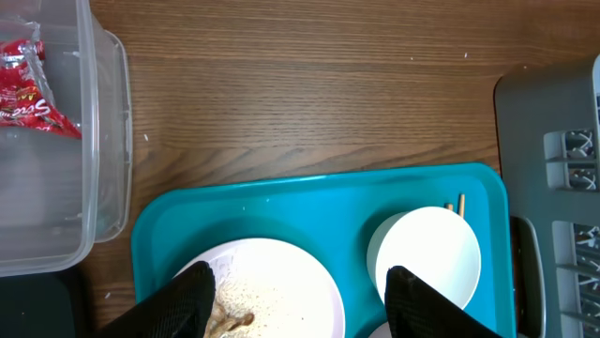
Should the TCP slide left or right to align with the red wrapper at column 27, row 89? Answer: left
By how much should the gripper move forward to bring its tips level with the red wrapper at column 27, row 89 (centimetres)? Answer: 16 centimetres
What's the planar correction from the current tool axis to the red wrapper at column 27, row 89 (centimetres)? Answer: left: 20 centimetres, then up: 3 centimetres
